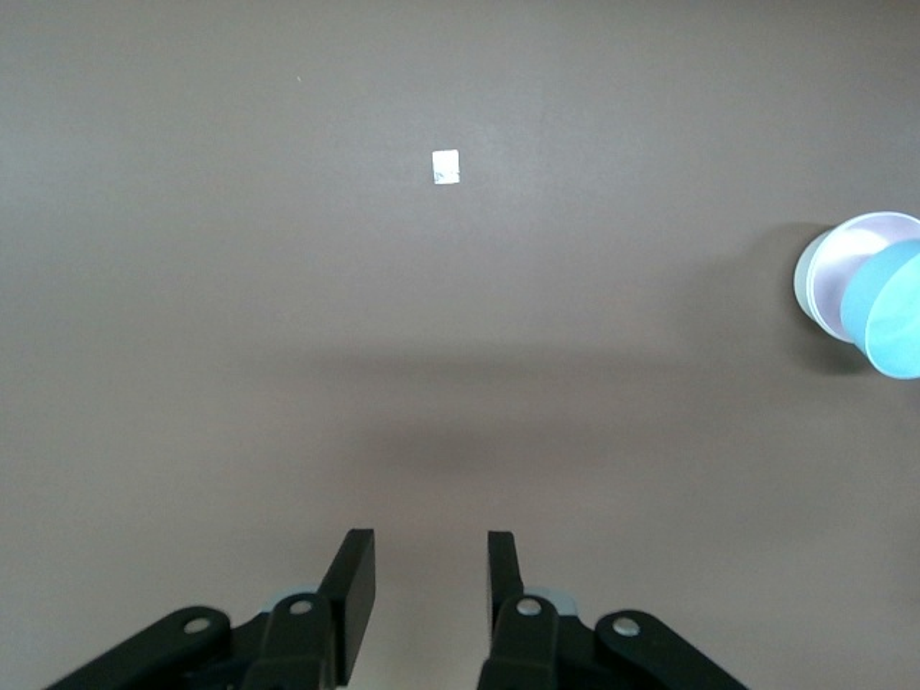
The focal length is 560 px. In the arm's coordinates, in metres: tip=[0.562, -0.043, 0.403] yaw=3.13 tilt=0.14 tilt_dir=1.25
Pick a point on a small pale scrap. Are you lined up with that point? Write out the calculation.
Small pale scrap: at (446, 161)
Where the gripper would land: (471, 323)
Gap right in the image ~ -0.021 m
Gap up in the image ~ 0.159 m
Image right, in the arm's axes = (cos(yaw), sin(yaw)) = (cos(3.13), sin(3.13)) = (-1.000, 0.012)
Image up, in the arm's axes = (-sin(yaw), cos(yaw)) = (-0.012, -1.000)
Move = gap right * image right + gap up * image up = -0.021 * (-1.000, 0.012) + 0.159 * (-0.012, -1.000) = (0.019, -0.159) m
New position = tip + move = (0.562, -0.043) + (0.019, -0.159) = (0.581, -0.202) m
Length of the move = sqrt(0.019**2 + (-0.159)**2) = 0.160 m
Lined up (within 0.02 m)? 0.160 >= 0.02, so no
